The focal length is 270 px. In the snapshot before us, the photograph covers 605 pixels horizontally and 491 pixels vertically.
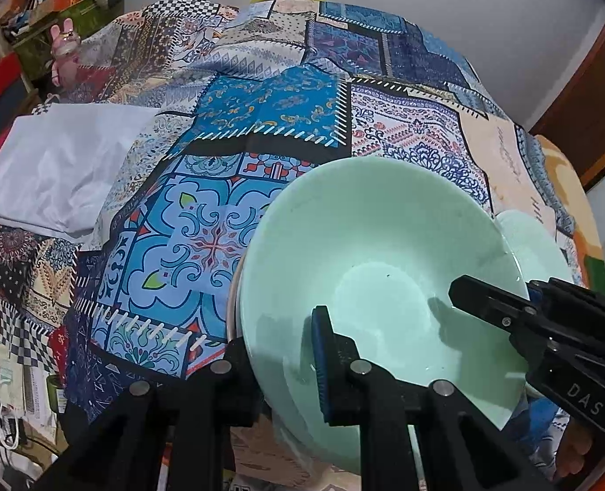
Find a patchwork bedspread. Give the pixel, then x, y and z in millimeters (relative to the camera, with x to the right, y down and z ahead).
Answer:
(248, 108), at (-59, -154, 272)

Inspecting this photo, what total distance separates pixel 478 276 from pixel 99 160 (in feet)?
1.717

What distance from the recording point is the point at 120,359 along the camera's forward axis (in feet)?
0.470

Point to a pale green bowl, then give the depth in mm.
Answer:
(376, 280), 144 mm

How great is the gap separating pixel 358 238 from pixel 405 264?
3.4cm

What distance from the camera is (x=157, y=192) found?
0.698 feet

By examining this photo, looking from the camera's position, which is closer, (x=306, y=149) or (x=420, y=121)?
(x=306, y=149)

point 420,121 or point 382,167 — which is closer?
point 382,167

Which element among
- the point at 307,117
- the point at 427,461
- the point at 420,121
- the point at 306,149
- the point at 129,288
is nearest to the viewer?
the point at 427,461

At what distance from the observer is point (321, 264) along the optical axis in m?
0.133

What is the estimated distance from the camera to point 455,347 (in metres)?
0.130

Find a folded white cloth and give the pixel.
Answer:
[59, 179]

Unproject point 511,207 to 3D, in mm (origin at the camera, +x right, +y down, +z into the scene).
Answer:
(255, -46, 255)

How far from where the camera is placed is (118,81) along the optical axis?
1.556 ft

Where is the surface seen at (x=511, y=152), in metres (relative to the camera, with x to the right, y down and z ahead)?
(0.355, -0.156, 0.337)

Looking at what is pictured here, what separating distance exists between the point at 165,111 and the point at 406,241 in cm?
43.9

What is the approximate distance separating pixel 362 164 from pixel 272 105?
0.638ft

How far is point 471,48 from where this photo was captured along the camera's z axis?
113.0 cm

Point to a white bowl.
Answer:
(234, 298)

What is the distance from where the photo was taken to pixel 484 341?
12.2 cm

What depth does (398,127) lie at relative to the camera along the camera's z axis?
0.294 m
